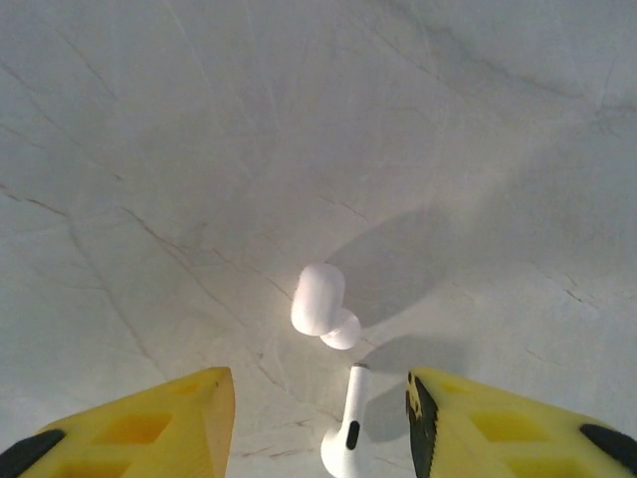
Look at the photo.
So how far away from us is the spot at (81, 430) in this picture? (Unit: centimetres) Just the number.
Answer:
6.3
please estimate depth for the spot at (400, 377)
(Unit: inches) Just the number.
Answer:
5.1
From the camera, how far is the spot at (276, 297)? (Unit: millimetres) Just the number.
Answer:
120
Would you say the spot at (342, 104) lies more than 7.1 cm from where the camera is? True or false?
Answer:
true
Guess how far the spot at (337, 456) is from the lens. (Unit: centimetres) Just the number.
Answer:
11.4
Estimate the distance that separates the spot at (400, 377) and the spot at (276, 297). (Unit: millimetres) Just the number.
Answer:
50
